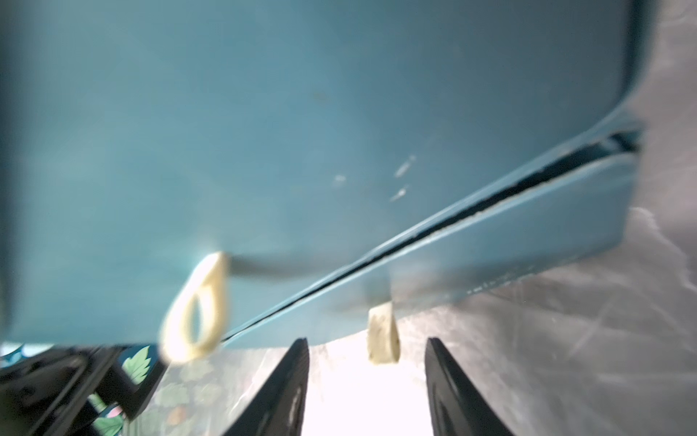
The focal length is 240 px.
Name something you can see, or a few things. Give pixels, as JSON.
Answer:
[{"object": "bottom drawer", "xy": [490, 242]}]

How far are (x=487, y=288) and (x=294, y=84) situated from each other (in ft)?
0.378

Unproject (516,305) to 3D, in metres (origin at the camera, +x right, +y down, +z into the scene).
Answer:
(0.073, 0.038, 0.110)

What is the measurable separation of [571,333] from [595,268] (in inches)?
1.03

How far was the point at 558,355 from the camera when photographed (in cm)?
9.7

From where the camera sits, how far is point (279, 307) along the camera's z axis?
0.101 m

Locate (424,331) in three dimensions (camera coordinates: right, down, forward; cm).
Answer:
(3.8, 6.0, 13.4)

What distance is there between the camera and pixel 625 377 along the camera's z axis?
8.4cm

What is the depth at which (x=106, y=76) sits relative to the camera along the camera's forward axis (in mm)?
30

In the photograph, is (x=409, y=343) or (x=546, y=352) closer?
(x=546, y=352)

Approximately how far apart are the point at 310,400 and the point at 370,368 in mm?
62

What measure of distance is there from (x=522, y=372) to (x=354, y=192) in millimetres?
112

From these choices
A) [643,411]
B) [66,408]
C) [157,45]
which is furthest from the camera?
[66,408]

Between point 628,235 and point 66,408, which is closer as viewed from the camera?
point 628,235

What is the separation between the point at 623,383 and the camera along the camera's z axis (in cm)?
8.4

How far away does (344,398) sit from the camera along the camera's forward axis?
0.158m

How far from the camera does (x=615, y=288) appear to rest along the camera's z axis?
0.303 ft

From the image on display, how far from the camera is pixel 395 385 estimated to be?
137 millimetres
